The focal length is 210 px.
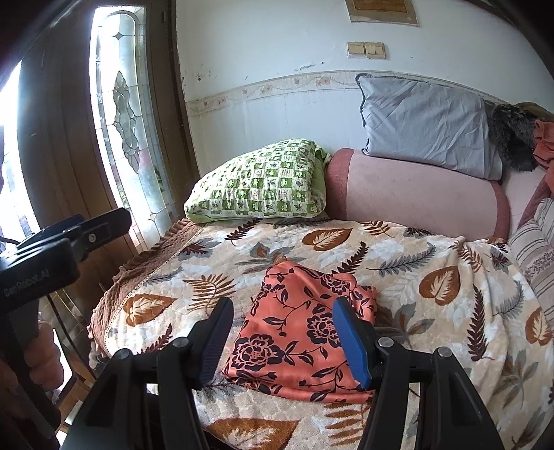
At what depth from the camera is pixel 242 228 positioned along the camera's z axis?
732mm

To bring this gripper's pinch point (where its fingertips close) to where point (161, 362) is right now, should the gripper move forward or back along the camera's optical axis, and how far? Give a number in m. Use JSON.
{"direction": "back", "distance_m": 0.067}

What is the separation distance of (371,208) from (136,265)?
824 millimetres

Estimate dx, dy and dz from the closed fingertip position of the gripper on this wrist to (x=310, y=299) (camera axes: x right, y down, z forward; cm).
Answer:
(5.2, 6.2, 23.5)

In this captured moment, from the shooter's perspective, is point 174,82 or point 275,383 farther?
point 174,82

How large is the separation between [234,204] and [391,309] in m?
0.566

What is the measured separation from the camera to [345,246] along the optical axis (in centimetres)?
59.1

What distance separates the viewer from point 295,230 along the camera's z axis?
67.5cm

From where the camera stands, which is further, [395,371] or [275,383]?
[275,383]

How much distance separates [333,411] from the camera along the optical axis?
0.781ft

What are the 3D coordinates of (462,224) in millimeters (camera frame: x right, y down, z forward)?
(655, -69, 553)

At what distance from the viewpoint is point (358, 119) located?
0.786 metres

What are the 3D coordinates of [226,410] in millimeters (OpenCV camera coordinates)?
(-87, 266, 253)

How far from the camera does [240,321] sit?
1.336ft

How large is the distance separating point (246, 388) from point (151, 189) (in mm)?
1094

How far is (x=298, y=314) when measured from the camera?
0.342m

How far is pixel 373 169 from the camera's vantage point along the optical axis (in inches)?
27.05

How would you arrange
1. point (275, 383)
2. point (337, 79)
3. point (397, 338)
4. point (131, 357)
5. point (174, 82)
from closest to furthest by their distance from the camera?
point (131, 357)
point (275, 383)
point (397, 338)
point (337, 79)
point (174, 82)

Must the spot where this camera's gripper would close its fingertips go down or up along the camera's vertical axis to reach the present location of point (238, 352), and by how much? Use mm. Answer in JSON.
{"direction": "down", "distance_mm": 128}

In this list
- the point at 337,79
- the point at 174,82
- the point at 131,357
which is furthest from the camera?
the point at 174,82

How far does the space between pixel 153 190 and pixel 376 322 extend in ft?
3.858

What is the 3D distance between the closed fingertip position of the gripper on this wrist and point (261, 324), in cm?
22.9

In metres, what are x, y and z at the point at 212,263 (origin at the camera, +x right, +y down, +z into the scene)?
(-0.194, 0.057, 0.579)

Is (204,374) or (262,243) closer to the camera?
(204,374)

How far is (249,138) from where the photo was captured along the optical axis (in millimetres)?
1073

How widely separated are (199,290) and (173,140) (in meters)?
0.987

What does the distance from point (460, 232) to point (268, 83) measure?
109.3 cm
